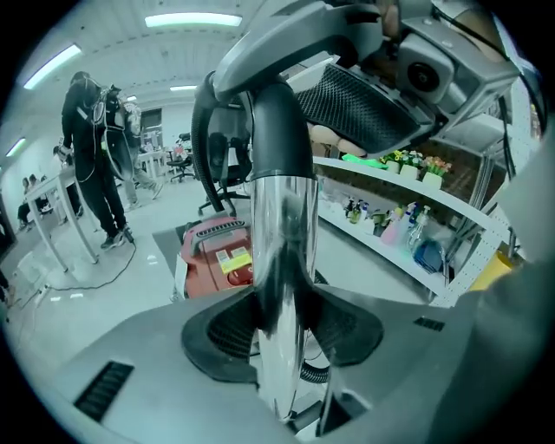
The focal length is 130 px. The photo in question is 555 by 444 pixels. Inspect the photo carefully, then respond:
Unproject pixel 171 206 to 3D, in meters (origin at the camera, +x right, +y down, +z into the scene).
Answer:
(-1.423, -0.195, 1.398)

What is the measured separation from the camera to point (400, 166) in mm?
694

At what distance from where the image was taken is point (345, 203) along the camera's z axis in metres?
1.020

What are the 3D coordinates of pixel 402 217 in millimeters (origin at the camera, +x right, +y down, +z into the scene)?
(723, -28, 624)

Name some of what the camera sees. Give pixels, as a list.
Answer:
- standing person (92,148)
- chrome wand tube (279,261)

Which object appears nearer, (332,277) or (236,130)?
(332,277)

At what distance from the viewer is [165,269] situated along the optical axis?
0.639 m

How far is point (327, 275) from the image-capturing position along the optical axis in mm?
748

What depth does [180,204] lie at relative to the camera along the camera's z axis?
4.860 feet

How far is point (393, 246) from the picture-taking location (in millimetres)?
690

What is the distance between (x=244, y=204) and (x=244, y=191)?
29.8cm

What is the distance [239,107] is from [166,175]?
3.247 m

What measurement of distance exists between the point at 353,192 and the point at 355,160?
714 mm

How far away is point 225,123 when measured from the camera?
0.858 metres

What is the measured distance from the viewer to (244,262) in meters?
0.239

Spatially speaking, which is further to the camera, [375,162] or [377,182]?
[377,182]

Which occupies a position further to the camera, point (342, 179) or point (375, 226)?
point (342, 179)

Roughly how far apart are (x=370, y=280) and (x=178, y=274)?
37.78 inches
